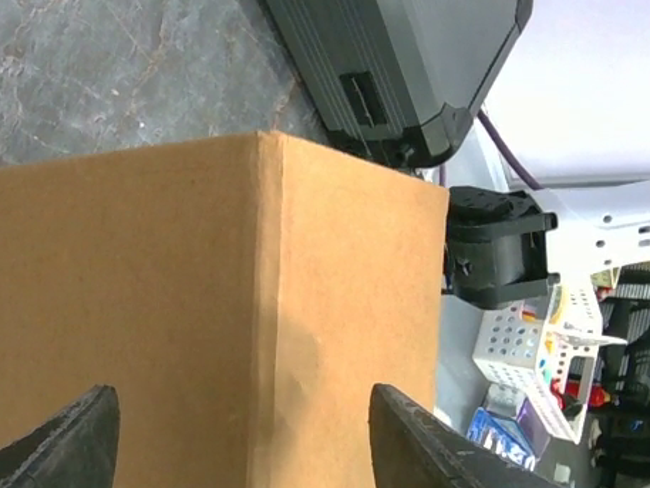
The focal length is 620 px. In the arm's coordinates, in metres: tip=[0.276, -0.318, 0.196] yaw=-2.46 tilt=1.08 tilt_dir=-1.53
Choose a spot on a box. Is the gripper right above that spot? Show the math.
Box: pixel (202, 273)
Spot straight below the gripper: (231, 389)
Error right in the picture ≈ 0.001 m
Error up in the picture ≈ 0.029 m
Picture right, in the arm's axes = (cos(yaw), sin(yaw)) = (cos(-2.46), sin(-2.46)) = (-0.777, -0.630)
Picture up, in the arm's axes = (-sin(yaw), cos(yaw)) = (0.630, -0.777)
Move = error right * picture right + error up * picture up = 0.001 * (-0.777, -0.630) + 0.029 * (0.630, -0.777) = (0.017, -0.023) m
New position = tip + move = (0.276, -0.318) + (0.017, -0.023) = (0.293, -0.341) m
Length of the move = sqrt(0.017^2 + (-0.023)^2) = 0.029 m
Lined up (within 0.02 m)? 0.029 >= 0.02, so no
